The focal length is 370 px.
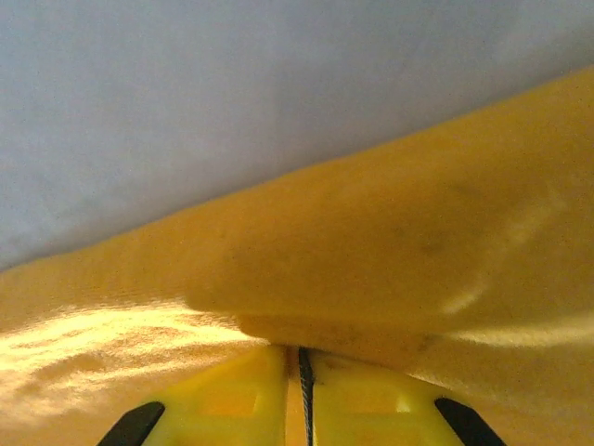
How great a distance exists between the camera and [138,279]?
0.085 meters

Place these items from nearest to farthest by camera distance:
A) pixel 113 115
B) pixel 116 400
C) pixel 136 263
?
pixel 113 115 < pixel 136 263 < pixel 116 400

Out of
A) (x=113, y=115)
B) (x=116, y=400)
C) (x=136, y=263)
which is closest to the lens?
(x=113, y=115)

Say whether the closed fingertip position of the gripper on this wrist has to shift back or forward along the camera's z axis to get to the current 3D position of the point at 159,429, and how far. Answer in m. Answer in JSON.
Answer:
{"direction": "back", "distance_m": 0.037}

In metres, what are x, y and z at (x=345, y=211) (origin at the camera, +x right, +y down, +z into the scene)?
(0.010, -0.002, 0.071)

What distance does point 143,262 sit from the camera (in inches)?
3.32

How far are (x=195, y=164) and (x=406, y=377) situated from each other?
2.21 inches

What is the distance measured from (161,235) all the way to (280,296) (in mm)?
30

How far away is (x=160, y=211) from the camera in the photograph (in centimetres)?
7.4

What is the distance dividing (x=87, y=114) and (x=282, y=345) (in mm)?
63

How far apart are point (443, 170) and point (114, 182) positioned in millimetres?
62

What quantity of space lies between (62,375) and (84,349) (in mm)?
21

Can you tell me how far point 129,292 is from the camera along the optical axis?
87mm

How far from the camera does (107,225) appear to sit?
0.260 ft

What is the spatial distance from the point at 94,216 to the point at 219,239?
0.090 ft

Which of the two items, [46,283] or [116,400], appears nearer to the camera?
[46,283]

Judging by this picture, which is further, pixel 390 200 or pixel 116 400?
pixel 116 400

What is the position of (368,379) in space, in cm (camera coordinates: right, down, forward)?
(1.5, 3.0, 7.0)

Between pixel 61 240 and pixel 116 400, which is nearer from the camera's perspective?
pixel 61 240

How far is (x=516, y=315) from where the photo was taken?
0.075m

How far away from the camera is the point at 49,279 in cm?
9.3

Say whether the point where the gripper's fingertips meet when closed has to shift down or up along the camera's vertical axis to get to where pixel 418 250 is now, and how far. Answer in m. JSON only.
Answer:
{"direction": "up", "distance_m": 0.030}

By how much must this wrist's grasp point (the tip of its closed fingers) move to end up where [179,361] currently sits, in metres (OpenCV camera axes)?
(-0.033, 0.003, 0.007)

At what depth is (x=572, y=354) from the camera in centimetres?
7.9

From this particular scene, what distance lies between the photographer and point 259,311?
8.3cm

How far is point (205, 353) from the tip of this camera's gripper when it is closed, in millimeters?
25

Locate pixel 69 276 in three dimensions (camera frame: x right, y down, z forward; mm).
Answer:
(-56, 13, 91)
